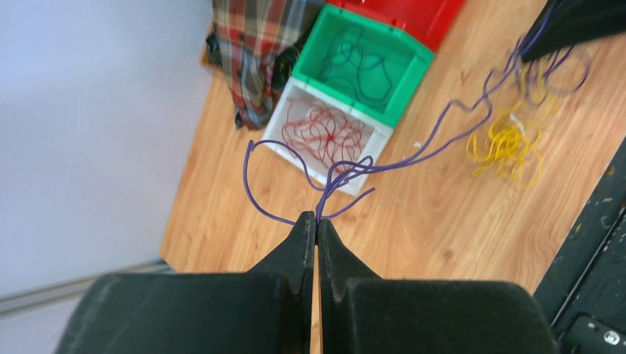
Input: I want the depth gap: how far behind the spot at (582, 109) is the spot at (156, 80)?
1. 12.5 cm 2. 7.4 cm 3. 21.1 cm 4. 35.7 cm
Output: 3.
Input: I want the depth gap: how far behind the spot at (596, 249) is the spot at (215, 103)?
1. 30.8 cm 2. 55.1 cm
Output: 1.
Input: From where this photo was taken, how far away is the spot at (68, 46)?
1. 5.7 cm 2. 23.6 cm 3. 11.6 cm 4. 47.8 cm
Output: 4.
